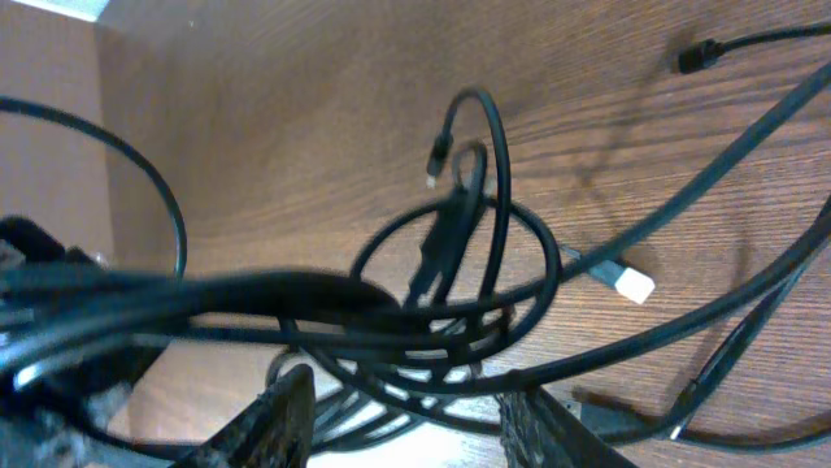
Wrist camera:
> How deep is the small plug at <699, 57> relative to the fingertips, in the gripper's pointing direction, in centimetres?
The small plug at <699, 57> is 12.8 centimetres ahead.
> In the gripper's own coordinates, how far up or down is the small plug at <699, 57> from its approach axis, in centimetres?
The gripper should go 6.5 centimetres up.
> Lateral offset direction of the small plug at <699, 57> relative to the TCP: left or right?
Going by the photo, right.
